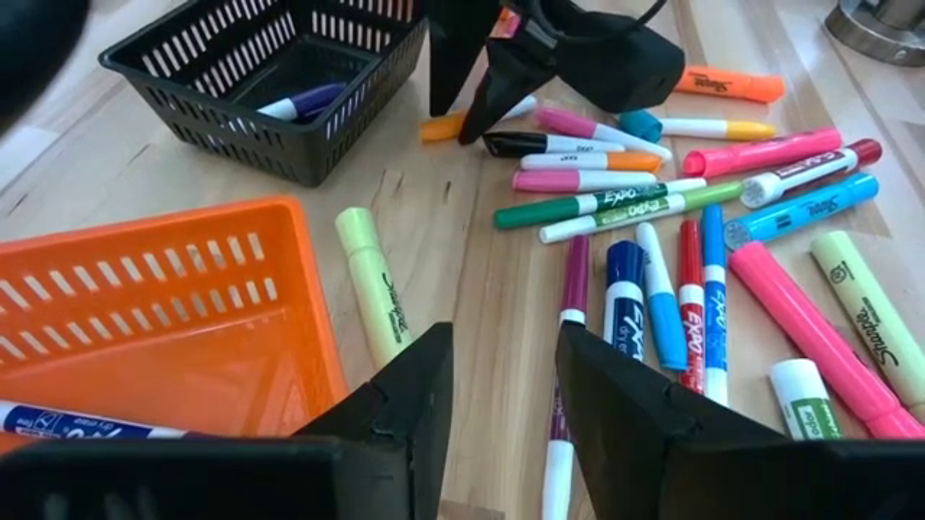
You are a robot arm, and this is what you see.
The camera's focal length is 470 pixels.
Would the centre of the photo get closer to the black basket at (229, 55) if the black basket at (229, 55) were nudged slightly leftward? no
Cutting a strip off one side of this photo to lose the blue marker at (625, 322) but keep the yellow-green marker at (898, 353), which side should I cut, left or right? left
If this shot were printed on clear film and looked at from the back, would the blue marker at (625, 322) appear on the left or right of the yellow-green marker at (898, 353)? right
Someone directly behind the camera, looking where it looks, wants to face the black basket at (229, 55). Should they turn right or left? left
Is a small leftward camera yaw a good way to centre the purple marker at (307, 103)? yes
